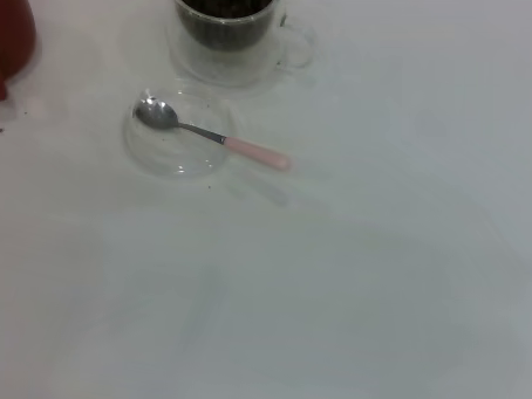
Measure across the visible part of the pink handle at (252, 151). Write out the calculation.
Physical span ≈ 5.6 cm
Edges: (225, 141), (289, 165)
Span in the image = √((289 − 225)² + (165 − 141)²) = 68 px
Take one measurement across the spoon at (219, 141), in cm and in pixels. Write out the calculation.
Physical span ≈ 13.0 cm
Edges: (136, 105), (283, 170)
Span in the image = √((283 − 136)² + (170 − 105)²) = 161 px
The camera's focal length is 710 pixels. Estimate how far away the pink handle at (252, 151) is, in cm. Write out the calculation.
Distance from the camera = focal length × physical span / span in the image = 710 × 5.6 / 68 = 58.5 cm
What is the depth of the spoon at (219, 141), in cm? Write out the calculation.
Distance from the camera = focal length × physical span / span in the image = 710 × 13.0 / 161 = 57.3 cm
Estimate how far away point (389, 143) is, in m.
0.586
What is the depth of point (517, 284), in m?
0.534
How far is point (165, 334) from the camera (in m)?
0.489
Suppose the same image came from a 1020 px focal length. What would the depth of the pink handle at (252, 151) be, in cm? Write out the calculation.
Distance from the camera = focal length × physical span / span in the image = 1020 × 5.6 / 68 = 84.0 cm
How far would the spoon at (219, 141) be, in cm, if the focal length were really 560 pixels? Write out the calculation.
Distance from the camera = focal length × physical span / span in the image = 560 × 13.0 / 161 = 45.2 cm
